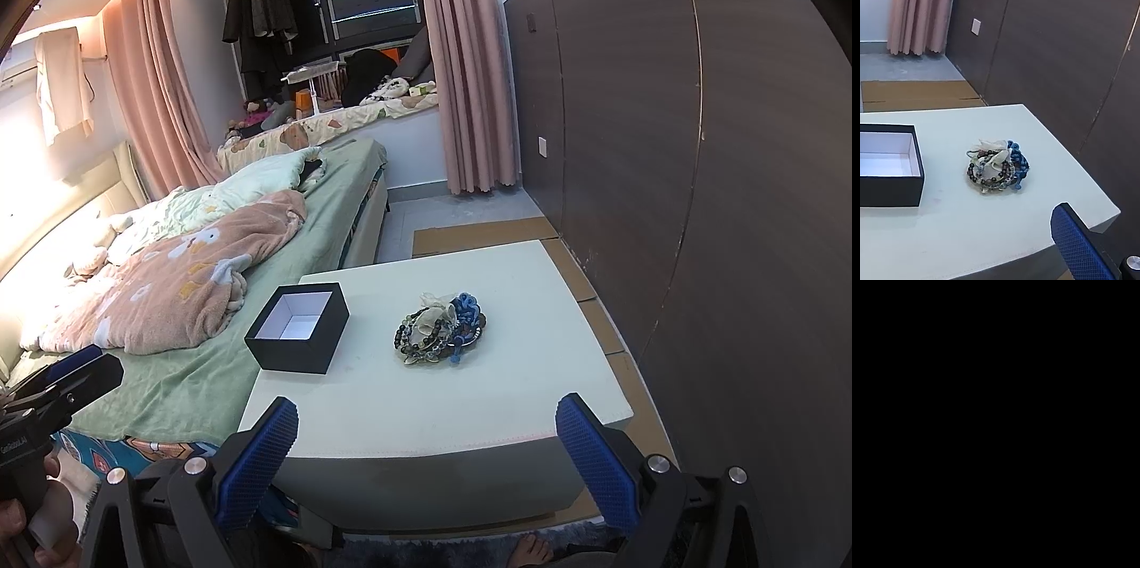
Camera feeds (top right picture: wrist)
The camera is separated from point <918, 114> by 0.549 m.
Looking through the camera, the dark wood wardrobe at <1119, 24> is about 0.791 m away.
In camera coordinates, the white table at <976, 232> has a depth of 0.361 m.
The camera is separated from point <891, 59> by 1.786 m.
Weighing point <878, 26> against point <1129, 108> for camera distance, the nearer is point <1129, 108>.
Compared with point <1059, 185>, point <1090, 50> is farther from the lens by 0.425 m.
